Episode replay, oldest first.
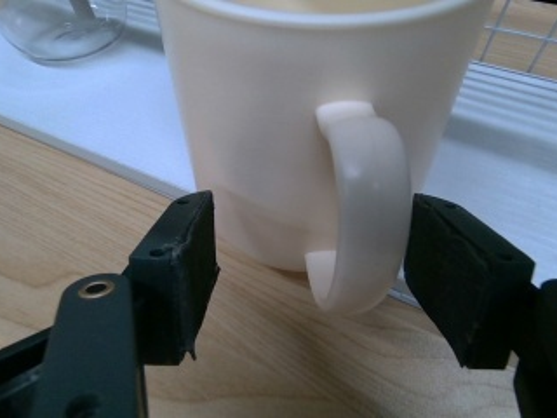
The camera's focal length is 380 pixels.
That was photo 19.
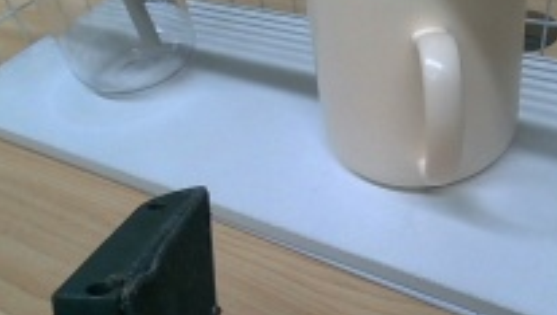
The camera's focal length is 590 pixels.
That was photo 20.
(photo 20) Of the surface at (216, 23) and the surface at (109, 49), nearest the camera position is the surface at (109, 49).
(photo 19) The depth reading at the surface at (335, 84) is 7.5 centimetres.
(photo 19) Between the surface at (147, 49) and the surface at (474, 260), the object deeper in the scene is the surface at (147, 49).
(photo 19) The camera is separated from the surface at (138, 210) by 17.5 centimetres.
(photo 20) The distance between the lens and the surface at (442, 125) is 17.5 centimetres.
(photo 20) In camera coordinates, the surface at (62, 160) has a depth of 32.0 centimetres.
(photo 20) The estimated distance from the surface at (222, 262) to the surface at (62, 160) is 11.7 centimetres.
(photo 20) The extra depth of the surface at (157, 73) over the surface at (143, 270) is 25.3 centimetres.
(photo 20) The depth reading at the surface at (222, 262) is 25.3 centimetres.
